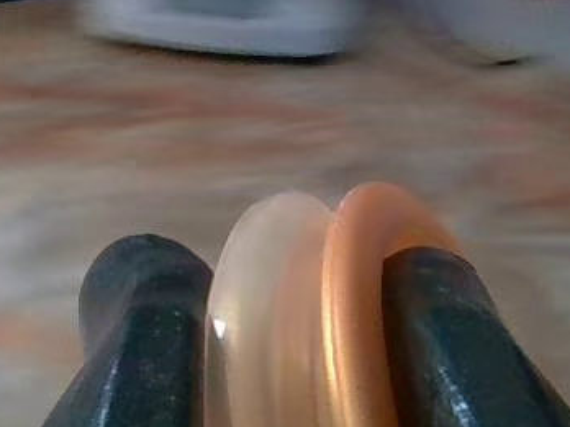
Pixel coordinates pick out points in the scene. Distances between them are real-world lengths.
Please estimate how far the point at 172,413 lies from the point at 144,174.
35.8 cm
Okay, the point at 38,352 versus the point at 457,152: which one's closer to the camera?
the point at 38,352
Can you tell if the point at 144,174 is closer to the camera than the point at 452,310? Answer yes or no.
no
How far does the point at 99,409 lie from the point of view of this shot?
5.9 cm
